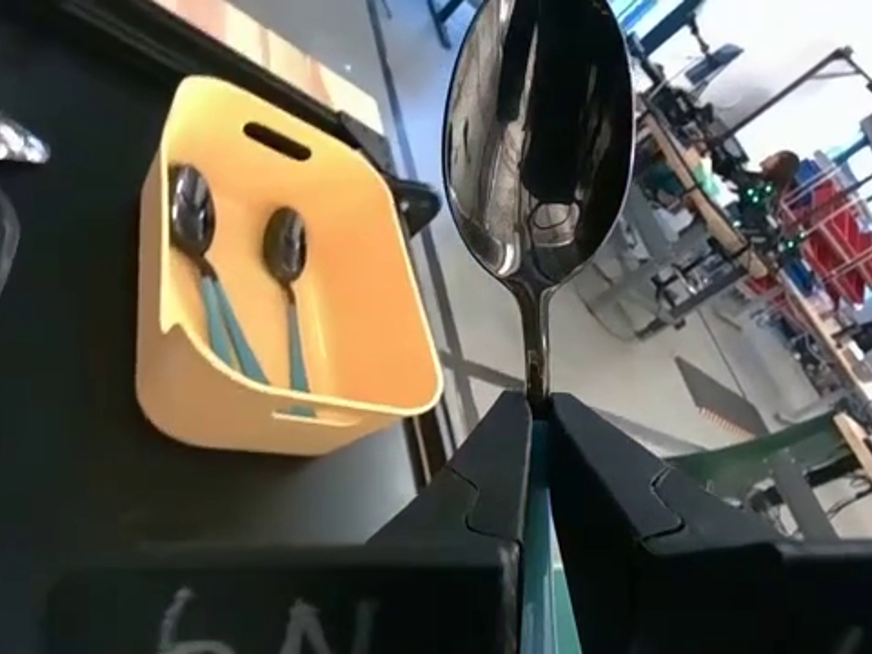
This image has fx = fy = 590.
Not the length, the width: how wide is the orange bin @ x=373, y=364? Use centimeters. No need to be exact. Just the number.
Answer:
15
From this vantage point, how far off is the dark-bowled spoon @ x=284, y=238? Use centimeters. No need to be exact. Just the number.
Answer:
39
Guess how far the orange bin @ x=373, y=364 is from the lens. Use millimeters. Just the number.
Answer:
363
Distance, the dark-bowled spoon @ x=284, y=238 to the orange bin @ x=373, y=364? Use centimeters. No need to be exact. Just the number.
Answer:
11
